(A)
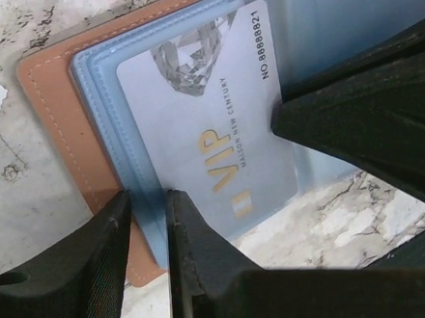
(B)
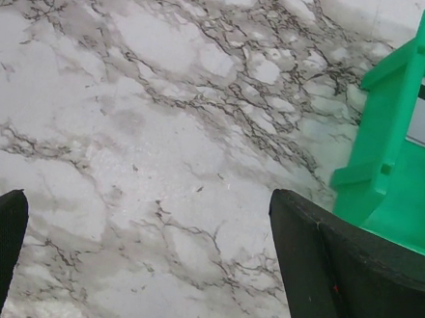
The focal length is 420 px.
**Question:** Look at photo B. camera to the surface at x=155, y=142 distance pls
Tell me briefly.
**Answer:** Estimated at 34.4 cm.

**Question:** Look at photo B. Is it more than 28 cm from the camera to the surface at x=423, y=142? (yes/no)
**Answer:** yes

